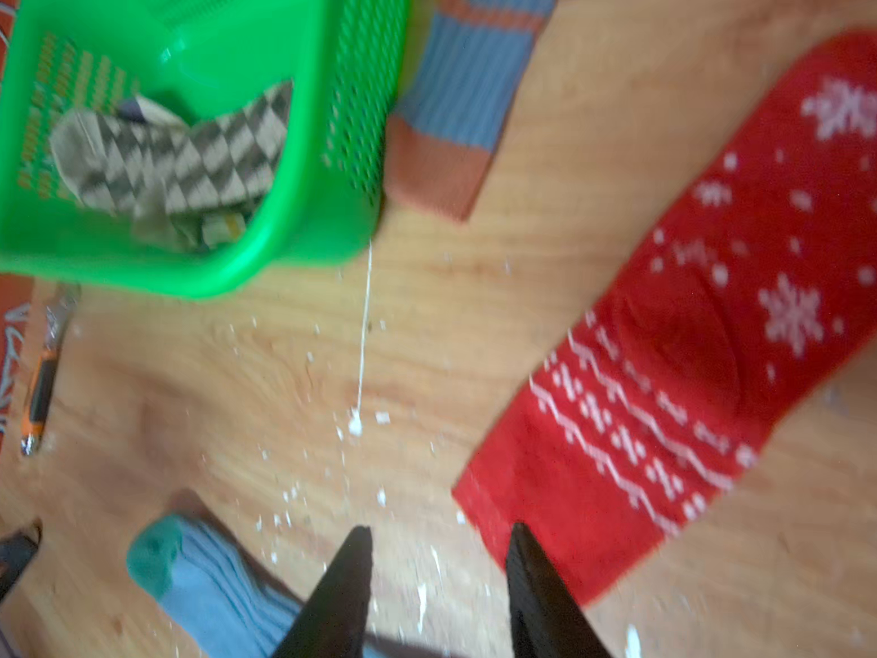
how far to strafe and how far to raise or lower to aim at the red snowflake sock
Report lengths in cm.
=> right 11.1 cm / up 2.3 cm
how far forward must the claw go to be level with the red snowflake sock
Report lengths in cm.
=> 7.0 cm
